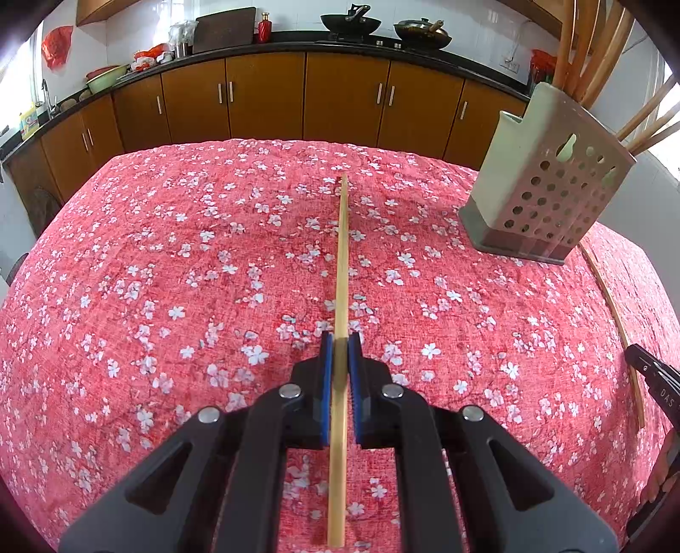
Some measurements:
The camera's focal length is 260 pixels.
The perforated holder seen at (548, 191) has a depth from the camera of 14 cm.
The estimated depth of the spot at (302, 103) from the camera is 104 cm.
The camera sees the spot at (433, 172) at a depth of 26 cm.
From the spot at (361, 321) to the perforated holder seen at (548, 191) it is 17 cm.
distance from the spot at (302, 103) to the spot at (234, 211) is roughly 115 cm
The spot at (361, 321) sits 14 cm from the camera.
